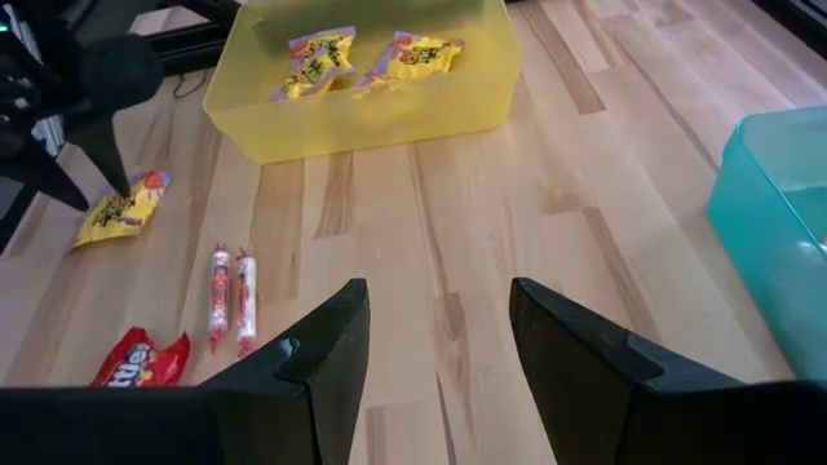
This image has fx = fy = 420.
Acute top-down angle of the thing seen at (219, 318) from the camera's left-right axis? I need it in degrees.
76
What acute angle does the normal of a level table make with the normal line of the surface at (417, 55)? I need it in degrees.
3
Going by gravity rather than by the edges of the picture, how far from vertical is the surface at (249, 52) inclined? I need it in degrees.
12
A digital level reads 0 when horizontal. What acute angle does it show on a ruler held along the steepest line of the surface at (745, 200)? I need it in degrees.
83
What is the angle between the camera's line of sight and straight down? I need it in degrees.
36
